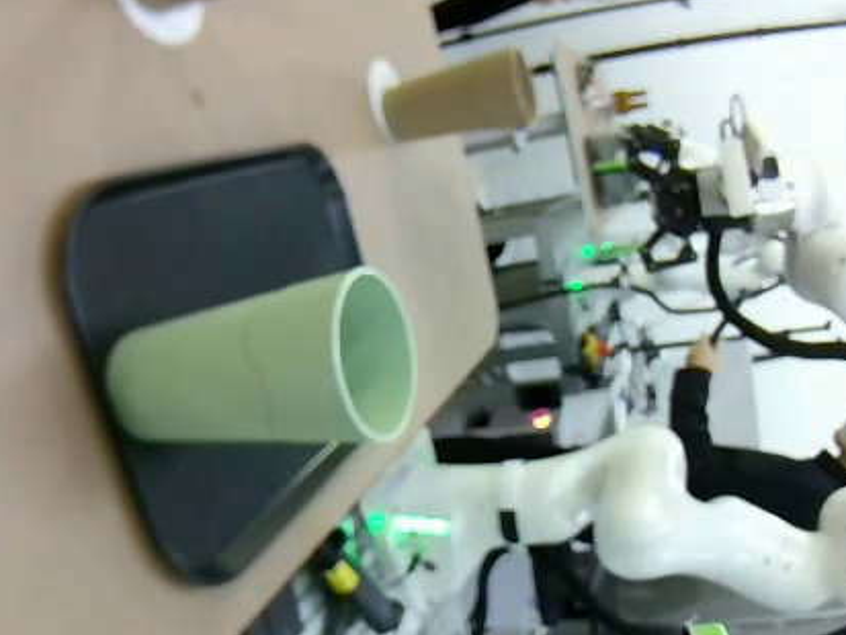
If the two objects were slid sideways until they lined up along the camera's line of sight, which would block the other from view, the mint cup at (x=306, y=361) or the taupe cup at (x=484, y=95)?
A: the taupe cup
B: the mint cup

B

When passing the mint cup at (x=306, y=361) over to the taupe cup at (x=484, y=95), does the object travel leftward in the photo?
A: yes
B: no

B

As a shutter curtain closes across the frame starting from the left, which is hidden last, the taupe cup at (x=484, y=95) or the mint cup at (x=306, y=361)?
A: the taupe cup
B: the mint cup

A

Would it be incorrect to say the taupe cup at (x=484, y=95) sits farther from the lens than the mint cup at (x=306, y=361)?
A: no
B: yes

A

